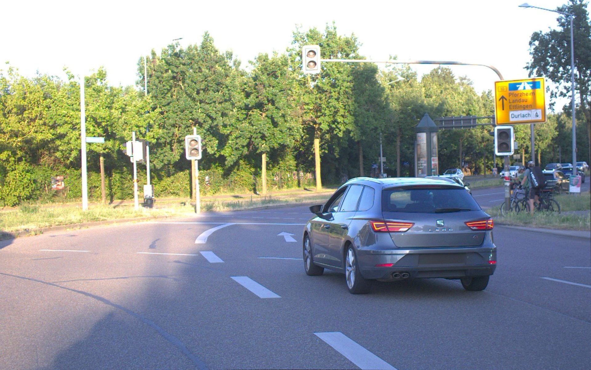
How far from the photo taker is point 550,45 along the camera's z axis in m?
56.9

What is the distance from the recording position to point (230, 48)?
69.3 meters

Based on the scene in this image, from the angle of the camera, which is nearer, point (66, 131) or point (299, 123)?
point (66, 131)

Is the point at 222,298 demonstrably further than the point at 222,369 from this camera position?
Yes

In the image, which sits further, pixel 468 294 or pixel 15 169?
pixel 15 169

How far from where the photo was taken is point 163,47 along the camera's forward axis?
68778 mm

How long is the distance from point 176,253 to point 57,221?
38.3 feet

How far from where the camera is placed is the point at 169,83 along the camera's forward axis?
2636 inches

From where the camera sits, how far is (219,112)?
2720 inches

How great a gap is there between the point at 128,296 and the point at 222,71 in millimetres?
56141

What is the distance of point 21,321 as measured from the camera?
35.1 feet

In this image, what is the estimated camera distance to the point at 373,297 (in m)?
12.4

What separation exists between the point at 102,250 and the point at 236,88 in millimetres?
48185

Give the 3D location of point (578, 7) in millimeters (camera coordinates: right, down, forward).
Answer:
(15721, -9526, 58273)

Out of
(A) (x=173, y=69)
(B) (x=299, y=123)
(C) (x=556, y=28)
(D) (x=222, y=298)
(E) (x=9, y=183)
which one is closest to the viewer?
(D) (x=222, y=298)

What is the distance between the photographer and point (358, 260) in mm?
12882

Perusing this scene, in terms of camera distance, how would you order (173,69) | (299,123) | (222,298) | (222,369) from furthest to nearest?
(299,123), (173,69), (222,298), (222,369)

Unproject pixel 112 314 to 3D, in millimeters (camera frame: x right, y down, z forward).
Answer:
(-1914, 1399, 11169)

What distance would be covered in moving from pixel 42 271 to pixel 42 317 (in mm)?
5934

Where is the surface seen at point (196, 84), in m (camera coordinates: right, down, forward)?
(-6.52, -6.50, 71.02)

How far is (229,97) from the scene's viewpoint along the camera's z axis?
2704 inches

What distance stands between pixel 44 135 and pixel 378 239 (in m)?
53.8

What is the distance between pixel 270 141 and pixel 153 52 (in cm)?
1228
